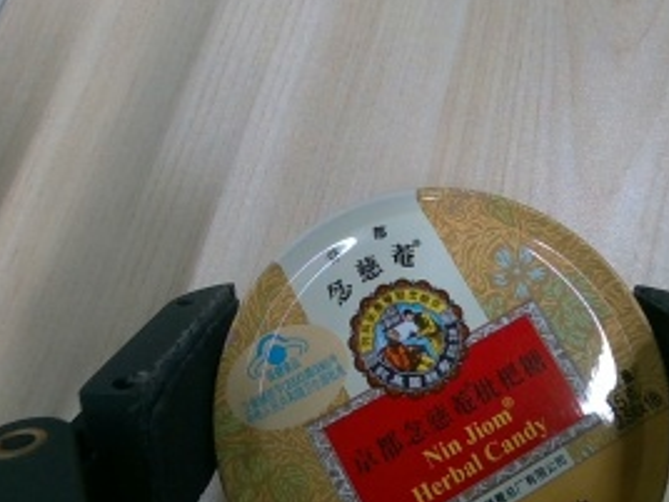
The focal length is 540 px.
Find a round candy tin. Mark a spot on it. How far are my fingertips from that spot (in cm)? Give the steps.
Where the fingertips would meet: at (430, 321), depth ≈ 11.4 cm
Round candy tin: at (445, 403), depth ≈ 8.3 cm
Ahead = object depth - fingertip depth = 8.3 - 11.4 = -3.1 cm
Right of the fingertips ≈ 0.0 cm
Down from the fingertips ≈ 1.1 cm
Total distance = sqrt(ahead^2 + right^2 + down^2) = sqrt((-3.1)^2 + 0.0^2 + 1.1^2) = 3.3 cm
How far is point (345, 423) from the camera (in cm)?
8.3
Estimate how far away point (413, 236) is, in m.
0.077
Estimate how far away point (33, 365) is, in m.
0.106
